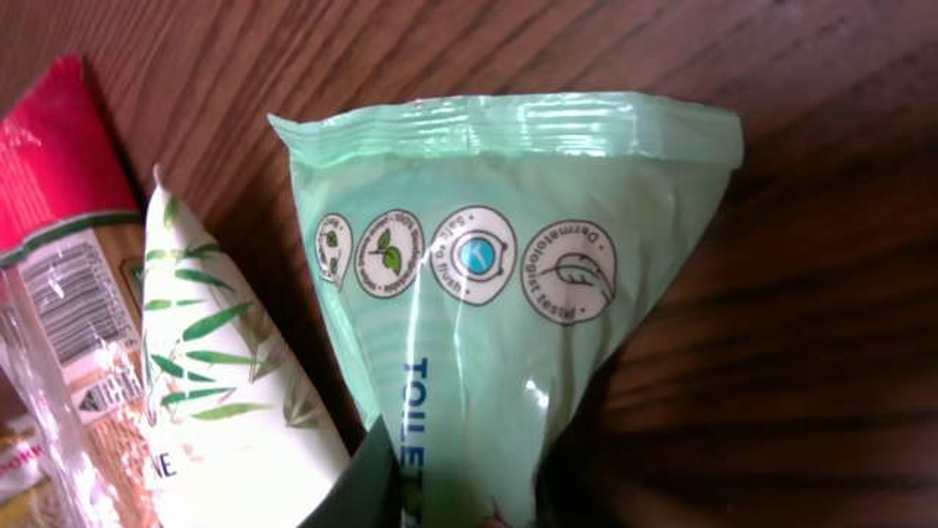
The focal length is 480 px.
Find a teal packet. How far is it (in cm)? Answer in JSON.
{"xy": [506, 213], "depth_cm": 7.5}
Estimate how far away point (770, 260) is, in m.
0.07
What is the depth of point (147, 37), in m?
0.16
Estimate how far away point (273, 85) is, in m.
0.13
